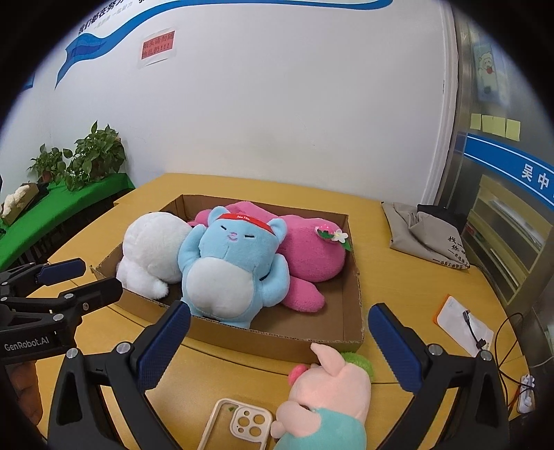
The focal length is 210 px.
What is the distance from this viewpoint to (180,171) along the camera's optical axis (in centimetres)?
100.0

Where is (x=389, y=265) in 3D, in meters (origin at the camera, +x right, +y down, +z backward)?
(0.279, 0.065, -0.491)

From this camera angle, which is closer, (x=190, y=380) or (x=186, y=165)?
(x=190, y=380)

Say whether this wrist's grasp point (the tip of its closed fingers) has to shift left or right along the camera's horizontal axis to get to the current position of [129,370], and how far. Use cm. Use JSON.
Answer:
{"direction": "left", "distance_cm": 5.4}

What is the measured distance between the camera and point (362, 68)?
59.8 cm

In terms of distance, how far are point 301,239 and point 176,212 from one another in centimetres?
35.3

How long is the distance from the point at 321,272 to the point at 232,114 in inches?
31.40

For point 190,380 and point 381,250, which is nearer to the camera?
point 190,380

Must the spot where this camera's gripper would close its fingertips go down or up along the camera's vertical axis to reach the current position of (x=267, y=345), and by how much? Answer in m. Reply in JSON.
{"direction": "down", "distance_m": 0.099}

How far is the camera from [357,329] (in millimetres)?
261

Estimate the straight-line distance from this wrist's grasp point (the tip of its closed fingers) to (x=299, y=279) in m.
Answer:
0.243

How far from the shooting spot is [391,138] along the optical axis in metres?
0.731

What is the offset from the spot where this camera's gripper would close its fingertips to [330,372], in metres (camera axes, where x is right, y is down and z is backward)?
(0.054, 0.105, -0.062)

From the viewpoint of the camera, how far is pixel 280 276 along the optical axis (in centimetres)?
32.4

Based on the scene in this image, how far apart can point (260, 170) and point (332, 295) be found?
0.707 m

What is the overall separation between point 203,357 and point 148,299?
4.53 inches

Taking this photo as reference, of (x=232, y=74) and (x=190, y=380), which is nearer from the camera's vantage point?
(x=190, y=380)

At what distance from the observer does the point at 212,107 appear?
796mm

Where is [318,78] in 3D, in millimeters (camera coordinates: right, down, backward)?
(155, -645, -663)

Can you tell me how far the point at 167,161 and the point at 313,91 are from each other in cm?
80.7

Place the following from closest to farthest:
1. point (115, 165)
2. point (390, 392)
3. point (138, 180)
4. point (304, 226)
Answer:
1. point (390, 392)
2. point (304, 226)
3. point (115, 165)
4. point (138, 180)

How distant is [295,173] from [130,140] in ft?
3.251

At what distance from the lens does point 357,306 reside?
0.288 metres

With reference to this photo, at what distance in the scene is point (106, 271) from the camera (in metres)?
0.302

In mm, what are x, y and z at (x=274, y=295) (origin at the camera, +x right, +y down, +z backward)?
(-7, 82, -312)

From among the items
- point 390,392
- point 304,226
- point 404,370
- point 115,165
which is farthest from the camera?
point 115,165

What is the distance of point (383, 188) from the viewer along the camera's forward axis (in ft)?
2.804
